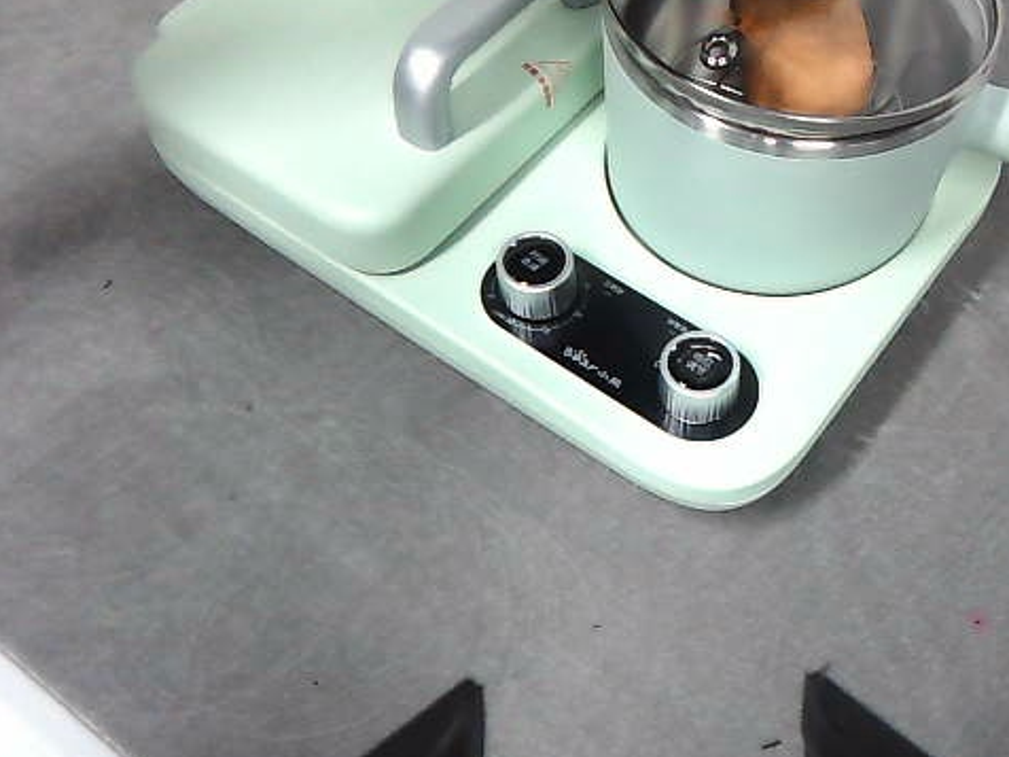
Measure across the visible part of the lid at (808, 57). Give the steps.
True span ≈ 13.7 cm
Edges: (628, 57), (993, 57)
Span in the image = 993 − 628 = 365 px
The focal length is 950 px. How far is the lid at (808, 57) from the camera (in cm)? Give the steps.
Depth = focal length × true span ÷ span in the image = 950 × 13.7 ÷ 365 = 35.7 cm
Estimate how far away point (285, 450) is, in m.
0.447
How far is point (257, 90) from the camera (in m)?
0.426
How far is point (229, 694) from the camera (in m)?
0.396
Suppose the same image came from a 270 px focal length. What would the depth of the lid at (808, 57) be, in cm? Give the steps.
Depth = focal length × true span ÷ span in the image = 270 × 13.7 ÷ 365 = 10.1 cm
